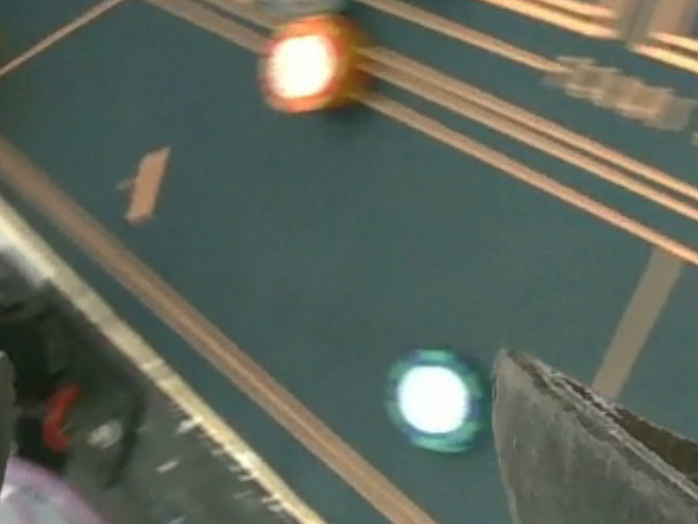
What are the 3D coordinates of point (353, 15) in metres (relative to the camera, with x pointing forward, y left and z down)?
(0.411, -0.001, -0.109)

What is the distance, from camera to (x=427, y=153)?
386mm

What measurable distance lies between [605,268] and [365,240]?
4.43 inches

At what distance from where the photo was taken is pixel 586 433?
110mm

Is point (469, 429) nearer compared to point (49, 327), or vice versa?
point (469, 429)

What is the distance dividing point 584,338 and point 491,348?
40 millimetres

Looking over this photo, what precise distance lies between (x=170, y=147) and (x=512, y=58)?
0.22 metres

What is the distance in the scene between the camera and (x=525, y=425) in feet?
0.44

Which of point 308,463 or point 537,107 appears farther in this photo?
point 308,463

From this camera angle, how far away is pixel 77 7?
566 millimetres

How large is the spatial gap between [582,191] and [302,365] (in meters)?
0.16

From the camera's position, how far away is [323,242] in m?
0.43

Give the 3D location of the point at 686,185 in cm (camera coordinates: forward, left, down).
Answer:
(31.6, -11.0, -2.5)

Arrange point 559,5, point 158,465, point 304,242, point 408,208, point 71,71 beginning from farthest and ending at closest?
point 71,71 → point 158,465 → point 304,242 → point 408,208 → point 559,5

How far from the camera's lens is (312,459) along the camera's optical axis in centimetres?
43.6

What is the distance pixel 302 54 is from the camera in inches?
15.79

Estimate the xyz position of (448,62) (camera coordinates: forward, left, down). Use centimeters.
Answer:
(37.8, -3.9, -8.1)

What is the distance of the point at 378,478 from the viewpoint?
1.342 feet

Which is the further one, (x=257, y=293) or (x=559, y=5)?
(x=257, y=293)

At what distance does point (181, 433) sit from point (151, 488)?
0.04 metres

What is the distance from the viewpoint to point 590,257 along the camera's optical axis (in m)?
0.34

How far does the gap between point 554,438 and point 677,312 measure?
8.47 inches

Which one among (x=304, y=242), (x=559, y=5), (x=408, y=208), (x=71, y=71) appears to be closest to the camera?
(x=559, y=5)
